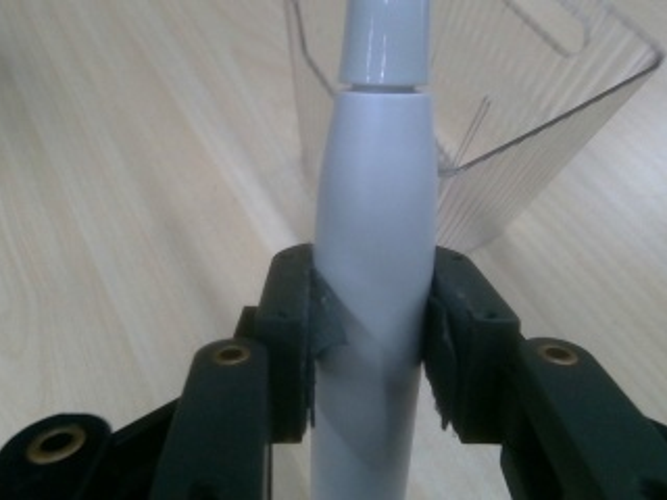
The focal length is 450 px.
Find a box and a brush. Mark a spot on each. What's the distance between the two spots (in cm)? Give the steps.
Box: at (530, 115), depth ≈ 20.3 cm
Brush: at (374, 219), depth ≈ 8.2 cm
Gap in the image plane ≈ 10.1 cm
Depth gap = 20.3 - 8.2 = 12.1 cm
Total distance = √(gap in the image plane² + depth gap²) = √(10.1² + 12.1²) = 15.8 cm
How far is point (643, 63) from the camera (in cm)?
15.0
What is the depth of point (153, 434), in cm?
6.6
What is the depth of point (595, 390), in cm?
6.2
